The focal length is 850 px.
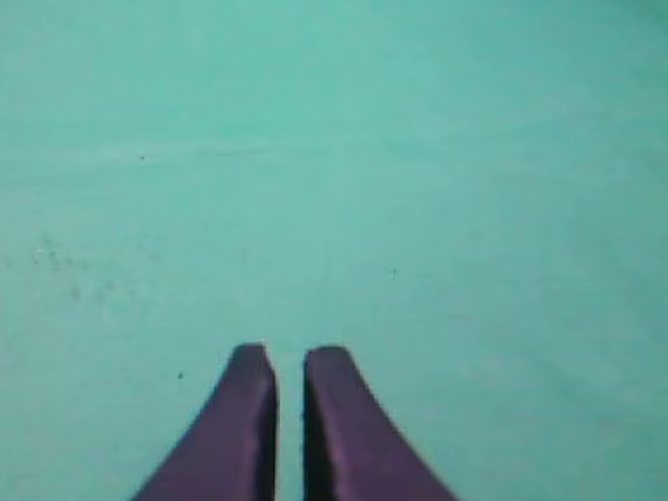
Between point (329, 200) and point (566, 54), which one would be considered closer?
point (329, 200)

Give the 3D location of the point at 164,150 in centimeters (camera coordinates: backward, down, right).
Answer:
(-40.3, -4.8, -8.1)

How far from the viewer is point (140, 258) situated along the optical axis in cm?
35.0

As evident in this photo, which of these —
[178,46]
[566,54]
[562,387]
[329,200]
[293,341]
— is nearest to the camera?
[562,387]

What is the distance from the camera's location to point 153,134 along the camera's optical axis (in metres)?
0.414

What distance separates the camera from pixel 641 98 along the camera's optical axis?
0.409 metres

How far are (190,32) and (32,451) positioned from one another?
0.920ft

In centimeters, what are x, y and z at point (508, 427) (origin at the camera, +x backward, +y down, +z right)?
(-28.3, 5.5, 5.5)

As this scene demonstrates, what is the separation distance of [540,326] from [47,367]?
0.177 m

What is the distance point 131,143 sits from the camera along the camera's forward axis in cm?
41.0

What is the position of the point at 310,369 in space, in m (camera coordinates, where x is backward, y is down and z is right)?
(-0.109, 0.015, -0.003)

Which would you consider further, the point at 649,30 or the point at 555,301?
the point at 649,30

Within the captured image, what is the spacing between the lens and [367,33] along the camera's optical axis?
472 millimetres

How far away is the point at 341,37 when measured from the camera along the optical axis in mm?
471

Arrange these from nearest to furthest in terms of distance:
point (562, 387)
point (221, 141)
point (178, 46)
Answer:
point (562, 387) < point (221, 141) < point (178, 46)

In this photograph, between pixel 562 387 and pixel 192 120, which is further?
pixel 192 120

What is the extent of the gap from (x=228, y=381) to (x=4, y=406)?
224mm

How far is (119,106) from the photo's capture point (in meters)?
0.434

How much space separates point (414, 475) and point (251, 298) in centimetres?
24.6

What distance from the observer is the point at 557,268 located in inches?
13.08

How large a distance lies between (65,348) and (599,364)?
7.41 inches

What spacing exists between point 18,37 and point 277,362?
30.6 cm

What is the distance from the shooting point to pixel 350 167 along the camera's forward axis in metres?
0.384
